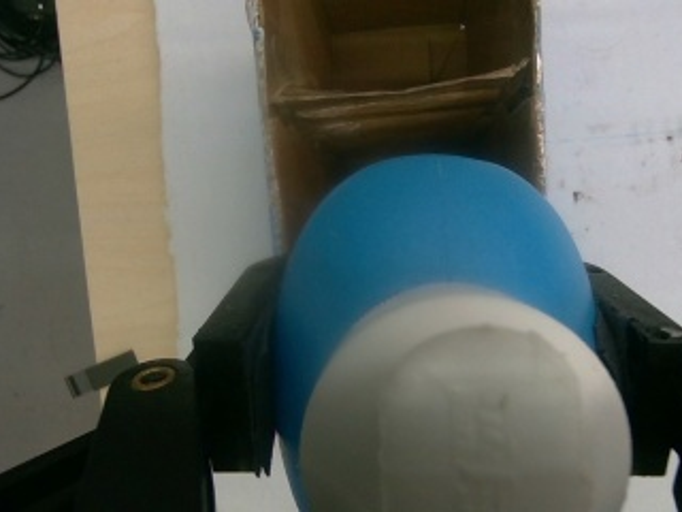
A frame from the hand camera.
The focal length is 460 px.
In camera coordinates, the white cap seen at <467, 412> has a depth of 51 mm.
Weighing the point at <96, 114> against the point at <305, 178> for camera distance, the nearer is the point at <305, 178>.
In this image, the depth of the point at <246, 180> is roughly 361 mm.
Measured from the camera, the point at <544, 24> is 318 mm away.
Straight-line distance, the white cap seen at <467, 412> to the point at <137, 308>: 389 mm.
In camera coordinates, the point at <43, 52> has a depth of 1098 mm.
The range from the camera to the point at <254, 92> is 356 mm.
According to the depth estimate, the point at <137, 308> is 394 mm from the camera.
